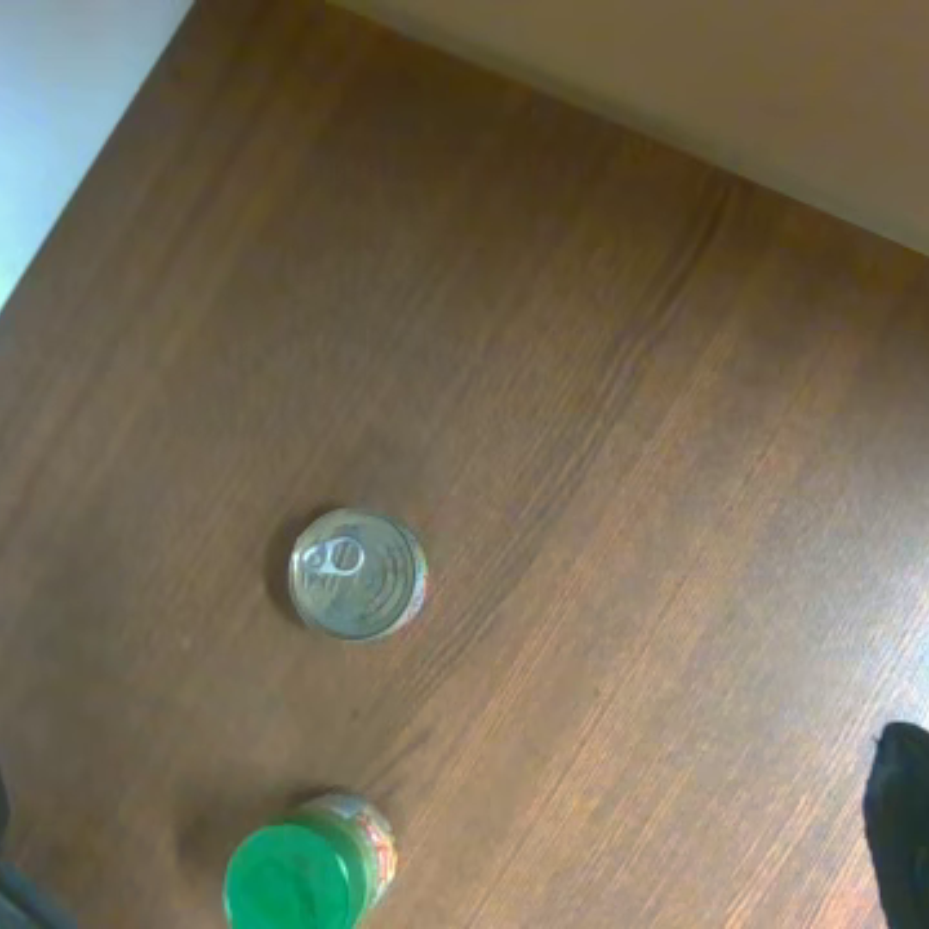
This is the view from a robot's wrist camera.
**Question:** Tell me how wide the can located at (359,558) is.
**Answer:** Around 3.1 inches, I'd say.

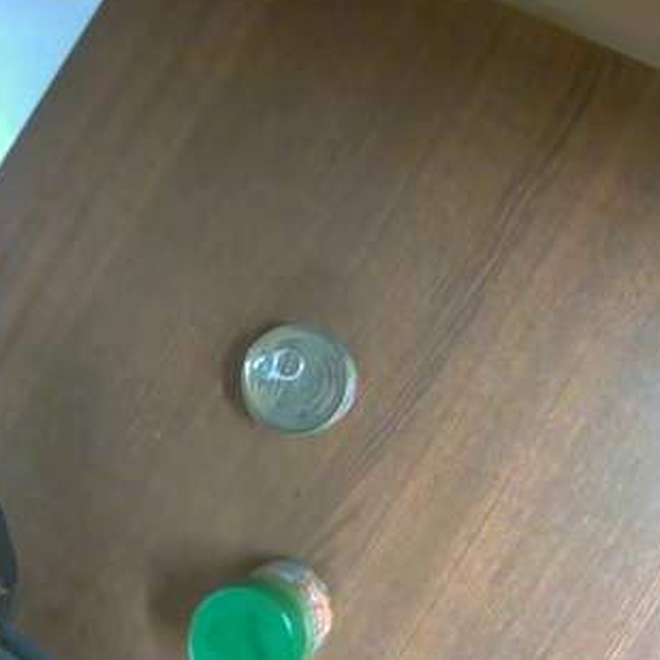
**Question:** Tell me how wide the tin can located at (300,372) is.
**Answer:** Around 3.1 inches, I'd say.

